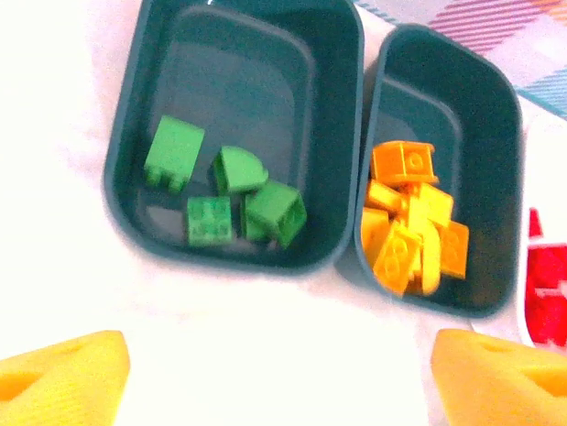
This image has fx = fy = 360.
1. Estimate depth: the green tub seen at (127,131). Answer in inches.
The camera is separated from the green tub seen at (127,131) by 8.8 inches.
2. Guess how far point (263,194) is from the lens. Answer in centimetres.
Seen from the camera, point (263,194) lies at a depth of 27.0 centimetres.
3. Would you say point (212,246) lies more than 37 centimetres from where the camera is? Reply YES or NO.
NO
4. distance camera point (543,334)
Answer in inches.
The camera is separated from point (543,334) by 13.7 inches.
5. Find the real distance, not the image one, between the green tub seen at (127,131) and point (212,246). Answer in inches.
The direct distance between the green tub seen at (127,131) and point (212,246) works out to 4.1 inches.
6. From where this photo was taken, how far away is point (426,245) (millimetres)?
From where the picture was taken, point (426,245) is about 314 millimetres away.
